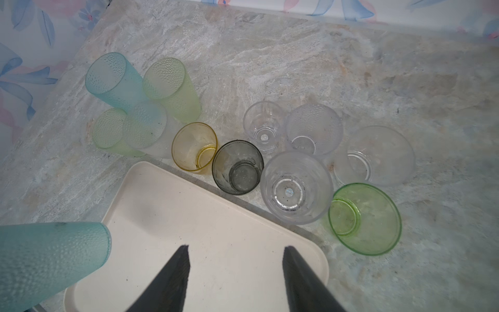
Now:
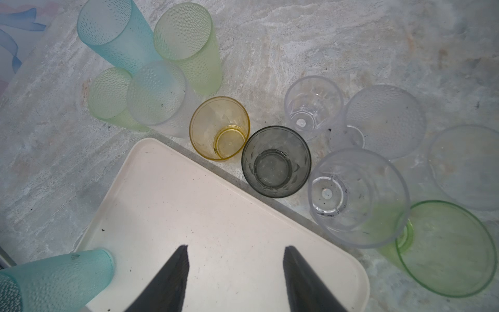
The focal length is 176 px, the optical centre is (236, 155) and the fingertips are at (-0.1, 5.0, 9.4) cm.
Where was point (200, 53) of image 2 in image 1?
[177, 92]
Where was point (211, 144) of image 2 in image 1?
[194, 162]
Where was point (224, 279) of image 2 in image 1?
[209, 277]
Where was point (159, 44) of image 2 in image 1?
[147, 88]
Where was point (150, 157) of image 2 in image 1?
[143, 178]
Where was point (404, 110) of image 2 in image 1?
[330, 120]
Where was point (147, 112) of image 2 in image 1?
[139, 139]
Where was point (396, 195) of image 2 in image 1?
[325, 182]
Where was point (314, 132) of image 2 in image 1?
[275, 143]
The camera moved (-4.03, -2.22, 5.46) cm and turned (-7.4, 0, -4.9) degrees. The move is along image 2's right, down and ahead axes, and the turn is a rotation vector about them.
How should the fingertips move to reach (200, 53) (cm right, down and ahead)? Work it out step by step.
Same point in image 1: (177, 92)
Lens distortion: small
With the camera's turn undone = (177, 92) rotated by (7.4, 0, 4.9) degrees = (180, 60)
Disparity in x = 180 - 200 = -20 px
Pixels from centre = 180 - 236 = -56 px
Depth = (focal length * move right - pixels from centre * move ahead) / disparity = (176 * (-4.03) - (-56) * 5.46) / (-20) = (-709.28 - (-305.76)) / (-20) = -403.52 / (-20) = 20.2 cm
Right of the camera ~ -4.1 cm
Down from the camera ~ -11.0 cm
Offset = (right, down, depth) - fingertips = (-4.1, -11.0, 20.2) - (-0.1, 5.0, 9.4) = (-4.0, -16.0, 10.8) cm
Is that point where the fingertips would close? no
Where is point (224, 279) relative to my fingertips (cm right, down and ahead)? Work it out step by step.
Same point in image 1: (209, 277)
Lens distortion: small
With the camera's turn undone = (209, 277) rotated by (7.4, 0, 4.9) degrees = (202, 244)
Disparity in y = 244 - 279 = -35 px
Pixels from centre = 244 - 155 = 89 px
Depth = (focal length * move down - pixels from centre * move ahead) / disparity = (176 * (-2.22) - 89 * 5.46) / (-35) = (-390.72 - 485.94) / (-35) = -876.66 / (-35) = 25.0 cm
Right of the camera ~ -1.7 cm
Down from the camera ~ 16.5 cm
Offset = (right, down, depth) - fingertips = (-1.7, 16.5, 25.0) - (-0.1, 5.0, 9.4) = (-1.6, 11.5, 15.6) cm
Is that point where the fingertips would close? no
